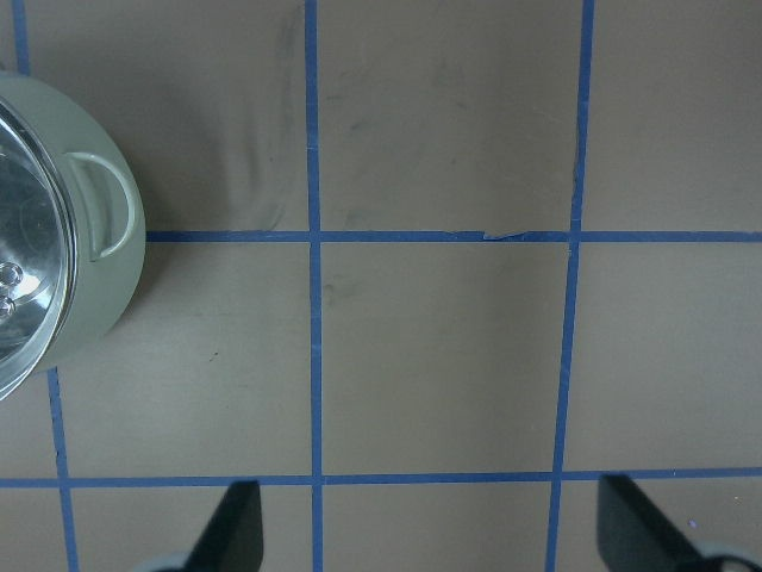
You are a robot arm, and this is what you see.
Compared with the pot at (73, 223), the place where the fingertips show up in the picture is lower.
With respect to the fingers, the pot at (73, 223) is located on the left.
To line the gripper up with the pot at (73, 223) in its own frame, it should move 0.211 m to the left and 0.080 m up.
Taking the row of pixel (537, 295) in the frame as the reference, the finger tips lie below it.
